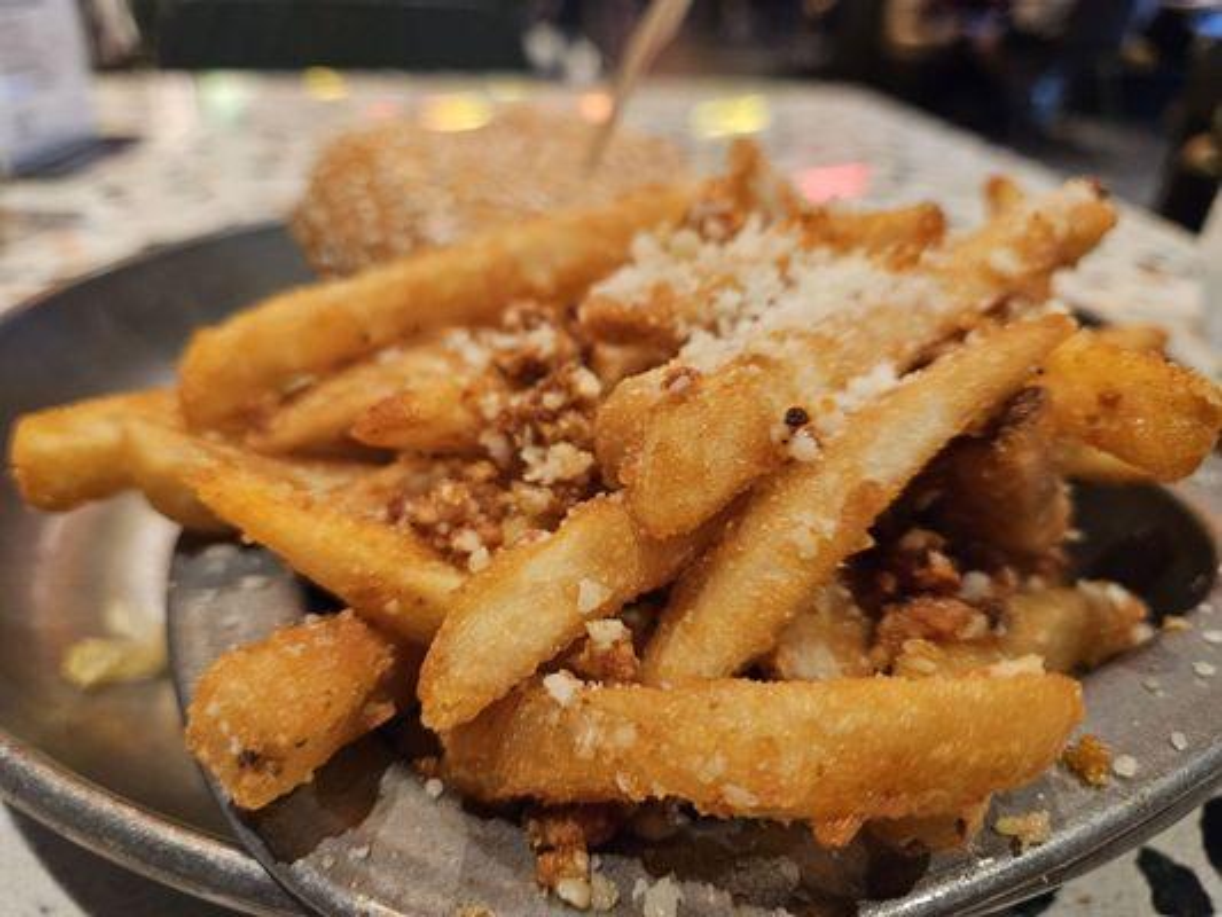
Input: please estimate depth for the crispy fried potato near x=773, y=743
Use a full sentence.
Output: The estimated depth of the crispy fried potato near x=773, y=743 from the camera is 0.186 metres.
Input: What depth would a depth sensor at the camera report for the spot at x=778, y=422? Use a full sentence.
Output: The distance between the lens and the spot at x=778, y=422 is 0.199 metres.
Input: Can you tell how far the spot at x=1085, y=539 is from the camera? Use a full sentence.
Output: In this image, the depth of the spot at x=1085, y=539 is roughly 0.246 metres.
